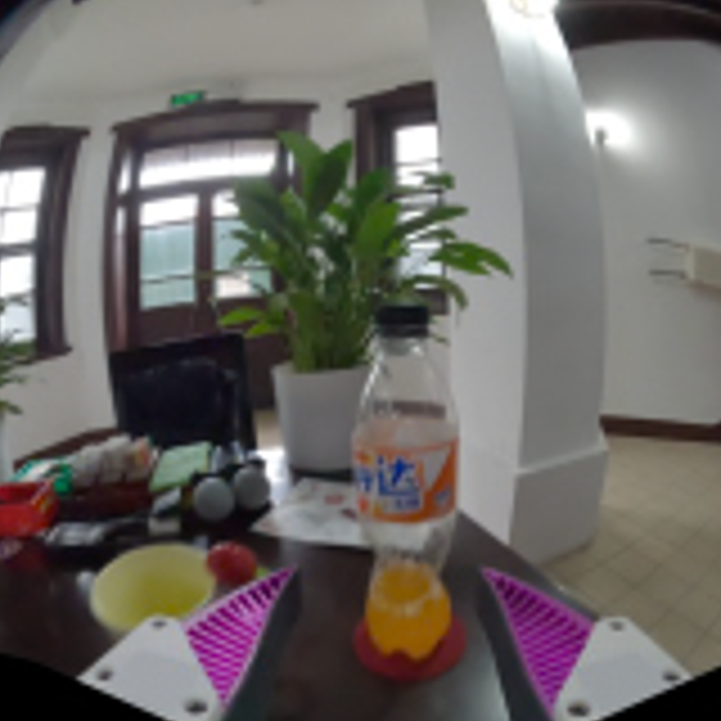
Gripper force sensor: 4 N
Tell me how far into the scene the yellow bowl at pixel (150,583) sits, measured from the camera. I need it in centimetres.

19.9cm

Figure out whether the potted plant at pixel (331,299) or the small red coaster at pixel (416,669) is nearer the camera.

The small red coaster

Which one is closer to the lens, the white pillar at pixel (538,232) or the red fruit at pixel (232,565), in this image?

The red fruit

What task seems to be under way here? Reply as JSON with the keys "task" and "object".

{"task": "picking up or placing a bottle on a red round coaster", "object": "bottle of orange drink"}

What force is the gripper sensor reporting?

The gripper force sensor reads 4 N.

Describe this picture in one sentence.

A gripper with purple ribbed fingers is held over a dark table with a bottle of orange drink, a yellow bowl and assorted items on it, in a white-walled room with a leafy potted plant.

I'd like the distance from the camera to the dark table at pixel (331,705). I need it in centimetres.

18.4cm

